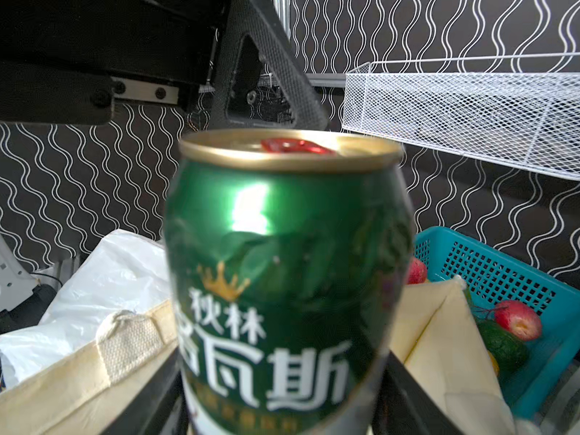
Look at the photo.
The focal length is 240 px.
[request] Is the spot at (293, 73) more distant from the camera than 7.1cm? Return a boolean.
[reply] True
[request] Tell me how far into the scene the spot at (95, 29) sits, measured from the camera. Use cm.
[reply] 8.8
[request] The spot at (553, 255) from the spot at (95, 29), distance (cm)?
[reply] 65.6
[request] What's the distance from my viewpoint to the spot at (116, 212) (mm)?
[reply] 684
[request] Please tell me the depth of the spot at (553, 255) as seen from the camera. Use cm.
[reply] 44.9
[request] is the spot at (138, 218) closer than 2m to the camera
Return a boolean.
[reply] True
